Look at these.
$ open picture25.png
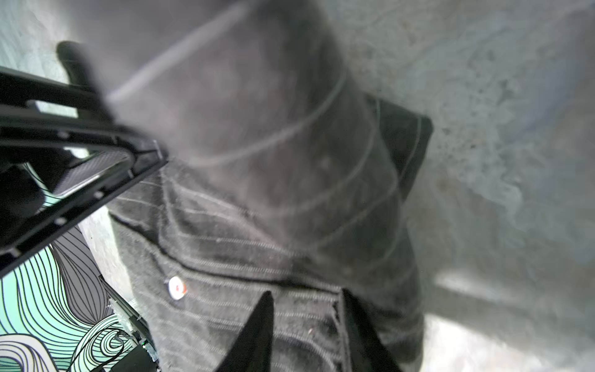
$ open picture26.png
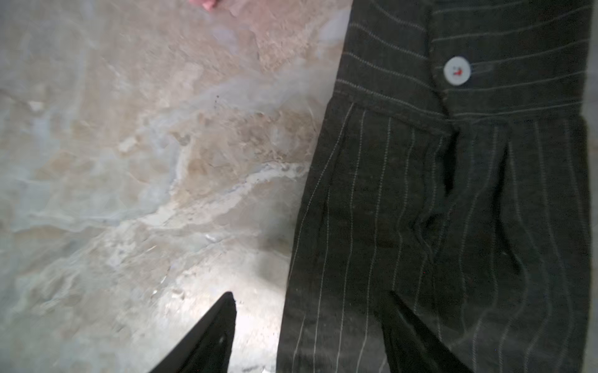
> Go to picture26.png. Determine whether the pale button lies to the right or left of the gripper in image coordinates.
Right
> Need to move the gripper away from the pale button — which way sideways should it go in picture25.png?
Right
